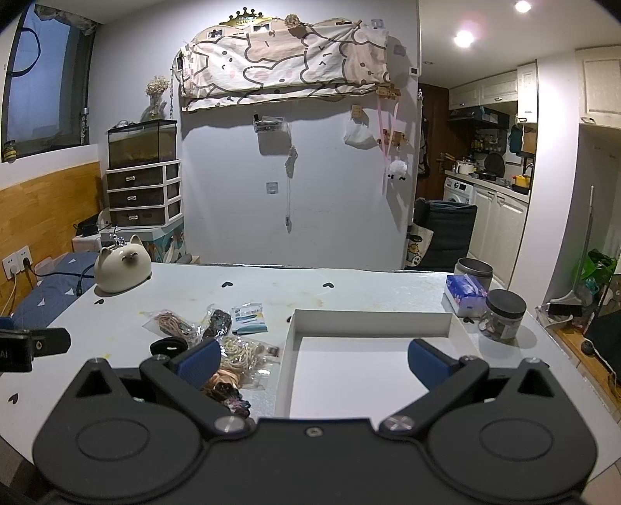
Prompt: What is the depth value of the spot at (336, 174) (cm)? No need to be exact. Say it as you would aloud.
Response: one hundred thirty-one centimetres

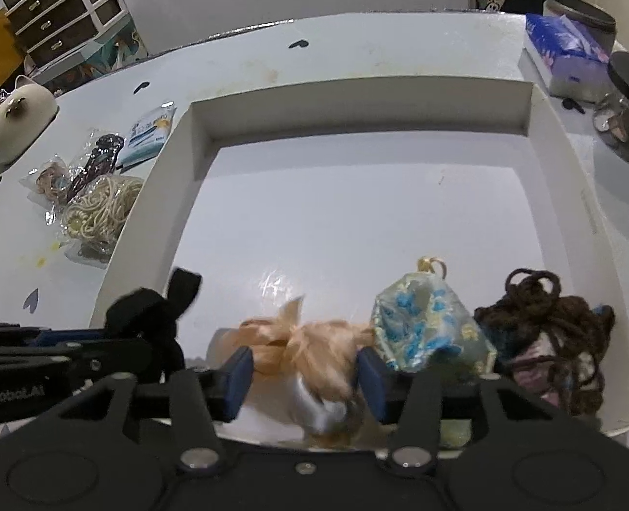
Prompt: What is the depth value of the spot at (202, 2) (cm)? No need to be exact. Say it as you would aloud.
Response: ninety-seven centimetres

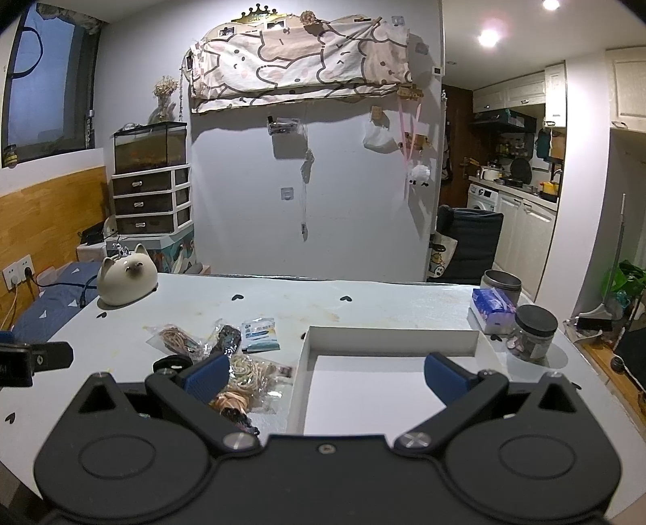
Prompt: What is the depth value of the spot at (314, 326) (cm)? No need to be exact. Say it as you would aloud.
Response: fifty-two centimetres

